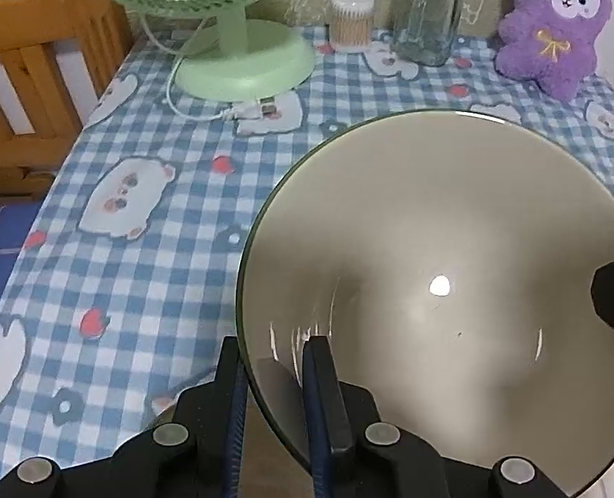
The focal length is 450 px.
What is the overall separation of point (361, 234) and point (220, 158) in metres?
0.281

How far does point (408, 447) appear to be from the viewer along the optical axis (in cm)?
7.3

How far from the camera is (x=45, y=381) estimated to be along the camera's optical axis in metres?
0.276

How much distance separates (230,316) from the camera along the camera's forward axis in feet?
1.035

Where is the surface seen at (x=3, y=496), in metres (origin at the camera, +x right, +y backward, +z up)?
(-0.048, -0.051, -0.041)

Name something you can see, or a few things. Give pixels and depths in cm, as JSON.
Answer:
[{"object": "blue-and-white checked tabletop", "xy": [137, 262], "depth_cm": 33.7}]

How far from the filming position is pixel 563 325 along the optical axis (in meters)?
0.141

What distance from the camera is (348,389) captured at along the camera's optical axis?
0.093 meters

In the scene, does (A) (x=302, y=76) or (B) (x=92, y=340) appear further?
(A) (x=302, y=76)

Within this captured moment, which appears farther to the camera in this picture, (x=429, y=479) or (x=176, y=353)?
(x=176, y=353)

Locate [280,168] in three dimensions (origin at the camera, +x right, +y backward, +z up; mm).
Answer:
(-23, -403, 73)

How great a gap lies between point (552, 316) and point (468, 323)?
0.033 m

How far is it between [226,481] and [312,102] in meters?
0.440

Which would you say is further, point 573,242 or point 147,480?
point 573,242

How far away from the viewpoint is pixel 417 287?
0.168 m

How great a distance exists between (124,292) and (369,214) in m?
0.236

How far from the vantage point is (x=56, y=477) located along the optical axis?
59 millimetres

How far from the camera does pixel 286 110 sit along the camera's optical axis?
451mm
